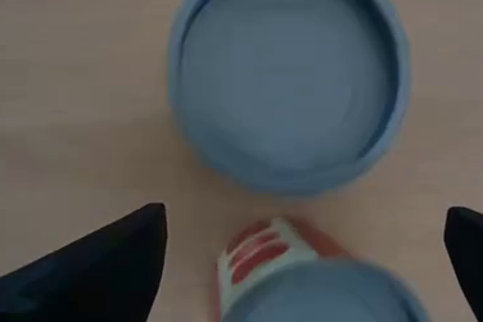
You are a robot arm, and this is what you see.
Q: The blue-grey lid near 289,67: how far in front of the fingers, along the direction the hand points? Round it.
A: The blue-grey lid near 289,67 is 2 centimetres ahead.
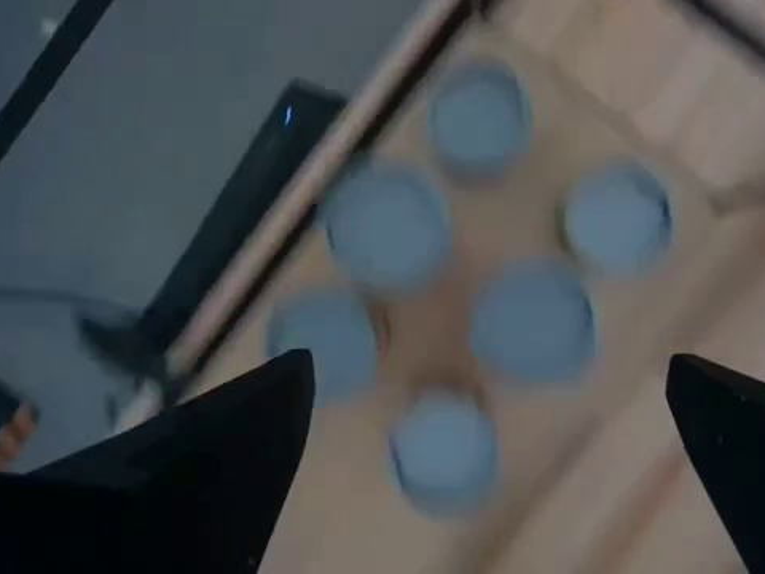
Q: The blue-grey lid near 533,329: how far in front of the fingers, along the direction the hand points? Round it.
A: The blue-grey lid near 533,329 is 14 centimetres ahead.
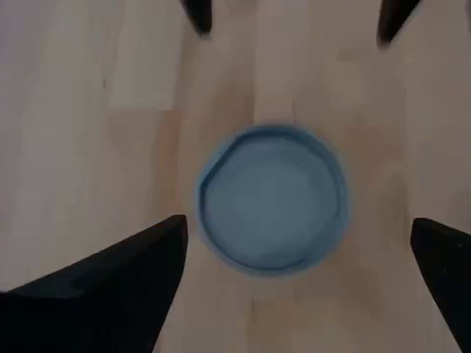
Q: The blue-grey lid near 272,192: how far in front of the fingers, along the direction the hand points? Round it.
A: The blue-grey lid near 272,192 is 3 centimetres ahead.
